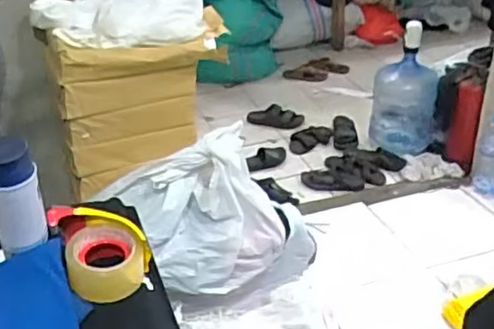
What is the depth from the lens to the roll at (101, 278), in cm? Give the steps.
Opposite edges: (102, 219), (102, 303)
Physical span parallel to the image plane ≈ 11.2 cm
Span in the image = 303 - 219 = 84 px
Focal length ≈ 610 px
Depth = focal length · physical span / span in the image = 610 · 11.2 / 84 = 81.3 cm
